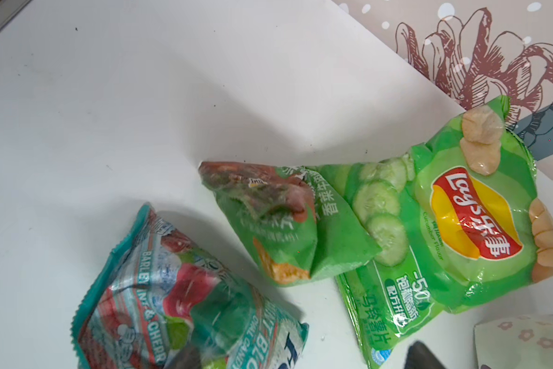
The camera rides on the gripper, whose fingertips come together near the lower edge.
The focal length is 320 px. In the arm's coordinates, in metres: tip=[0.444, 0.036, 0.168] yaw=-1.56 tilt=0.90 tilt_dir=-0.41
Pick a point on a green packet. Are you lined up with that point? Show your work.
Green packet: at (445, 218)
Going straight down, the gripper lands at: (224, 333)
Offset right in the picture ≈ 0.178 m
Offset up in the picture ≈ 0.073 m
Picture right, in the arm's axes = (cos(yaw), sin(yaw)) = (cos(-1.56), sin(-1.56)) = (0.011, -1.000)
Picture up, in the arm's axes = (-sin(yaw), cos(yaw)) = (1.000, 0.011)
Move = offset right × picture right + offset up × picture up = 0.178 × (0.011, -1.000) + 0.073 × (1.000, 0.011) = (0.075, -0.177) m
Target = tip + move = (0.444, 0.036) + (0.075, -0.177) = (0.519, -0.141) m
Length of the move = √(0.075² + (-0.177)²) = 0.192 m
Lined up (within 0.02 m)? 0.192 ≥ 0.02, so no
